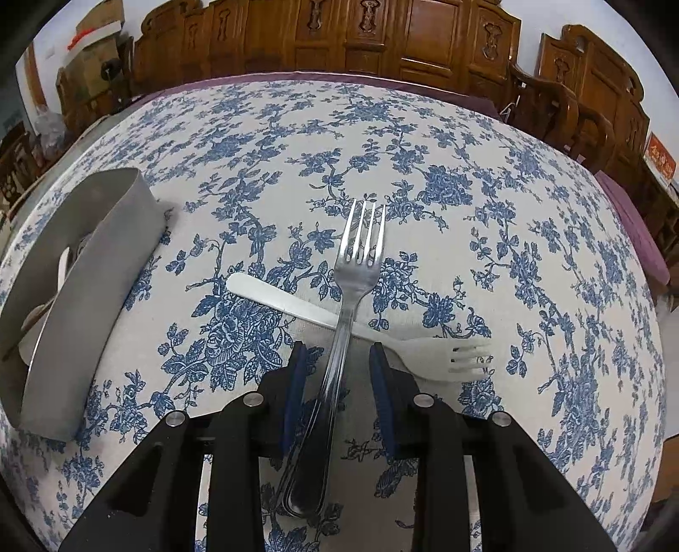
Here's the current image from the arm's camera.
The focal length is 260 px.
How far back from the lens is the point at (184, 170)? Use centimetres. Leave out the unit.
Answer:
21.7
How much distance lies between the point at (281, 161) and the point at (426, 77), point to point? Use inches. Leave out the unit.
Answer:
36.7
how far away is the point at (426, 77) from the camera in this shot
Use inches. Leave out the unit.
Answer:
28.4
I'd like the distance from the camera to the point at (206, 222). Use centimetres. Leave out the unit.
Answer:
17.7
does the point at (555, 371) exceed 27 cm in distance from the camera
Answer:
no
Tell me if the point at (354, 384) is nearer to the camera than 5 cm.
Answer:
no
